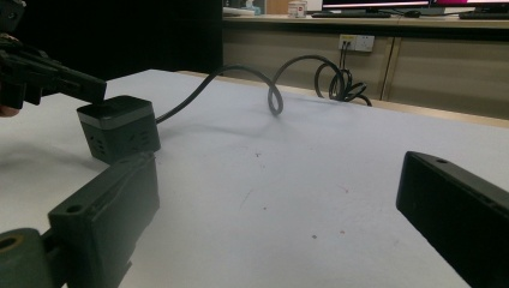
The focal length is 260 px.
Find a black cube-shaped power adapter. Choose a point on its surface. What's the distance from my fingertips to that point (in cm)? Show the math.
Where the fingertips would meet: at (274, 159), depth ≈ 11.2 cm
Black cube-shaped power adapter: at (119, 126), depth ≈ 25.6 cm
Forward = object depth - fingertip depth = 25.6 - 11.2 = 14.4 cm
Right of the fingertips ≈ -14.1 cm
Down from the fingertips ≈ -2.3 cm
Total distance = √(forward² + right² + down²) = √(14.4² + (-14.1)² + (-2.3)²) = 20.3 cm
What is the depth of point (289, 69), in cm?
161.7
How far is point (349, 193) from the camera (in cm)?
22.9
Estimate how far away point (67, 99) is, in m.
0.477
